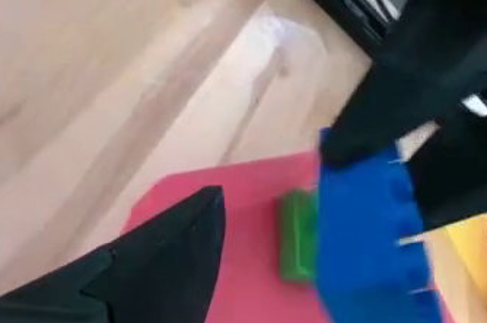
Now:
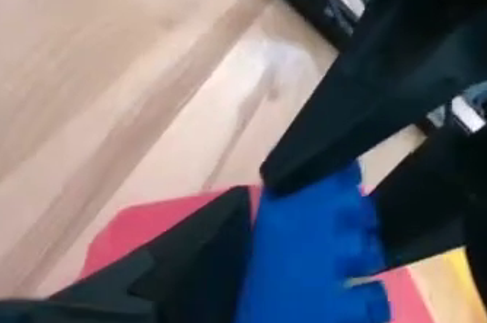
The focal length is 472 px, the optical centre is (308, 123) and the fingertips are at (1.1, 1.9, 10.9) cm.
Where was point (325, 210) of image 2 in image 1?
[377, 181]
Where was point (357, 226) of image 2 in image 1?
[403, 196]
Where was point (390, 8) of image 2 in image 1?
[428, 7]
